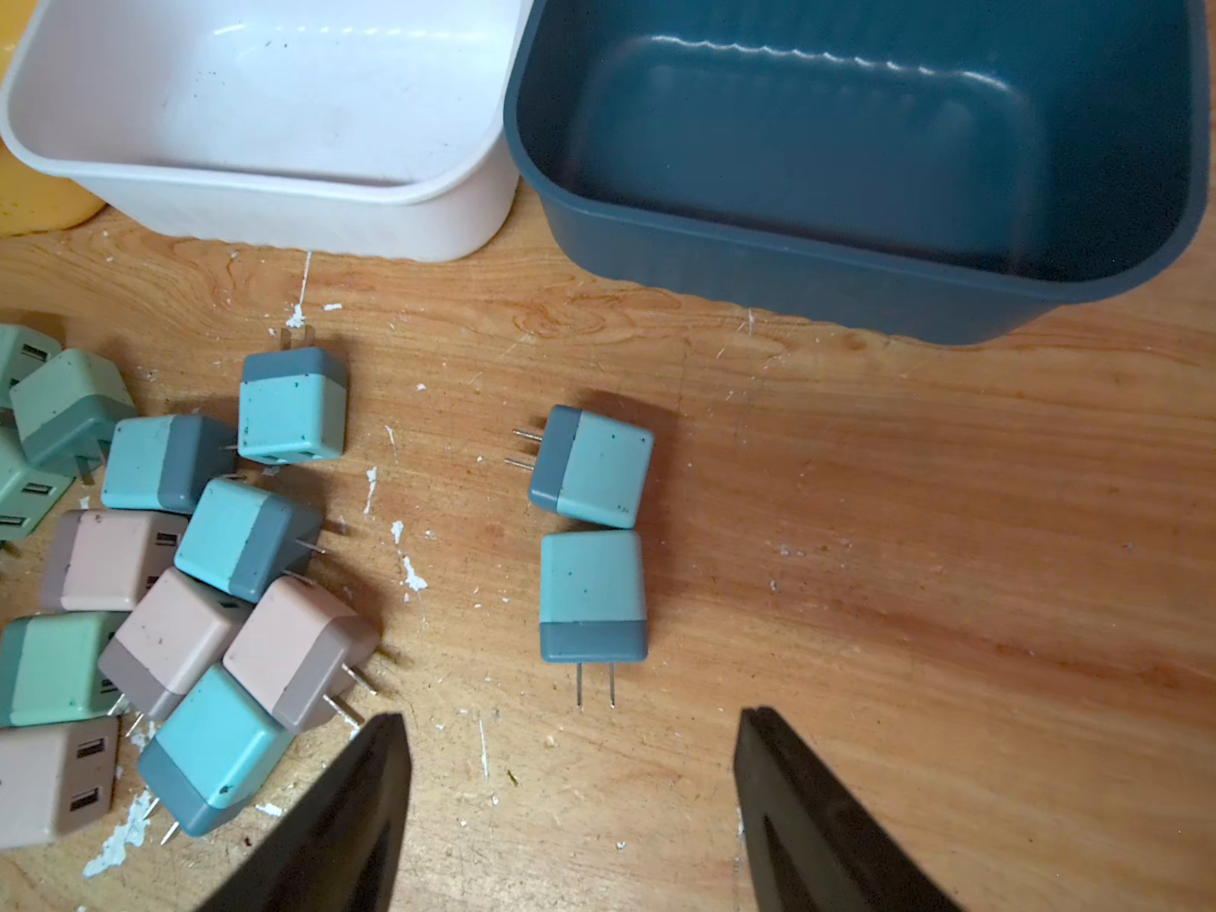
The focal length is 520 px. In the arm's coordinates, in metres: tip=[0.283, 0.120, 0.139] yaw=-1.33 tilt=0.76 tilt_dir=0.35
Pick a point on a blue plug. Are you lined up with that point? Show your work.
Blue plug: at (590, 593)
Spot straight below the gripper: (602, 672)
Offset right in the image ~ -0.005 m
Offset up in the image ~ 0.027 m
Image right, in the arm's axes = (cos(yaw), sin(yaw)) = (cos(-1.33), sin(-1.33)) = (0.238, -0.971)
Image up, in the arm's axes = (-sin(yaw), cos(yaw)) = (0.971, 0.238)
Move = offset right * image right + offset up * image up = -0.005 * (0.238, -0.971) + 0.027 * (0.971, 0.238) = (0.025, 0.011) m
New position = tip + move = (0.283, 0.120) + (0.025, 0.011) = (0.308, 0.131) m
Distance to move = sqrt(0.025**2 + 0.011**2) = 0.027 m
Lined up (within 0.02 m)? 0.027 >= 0.02, so no
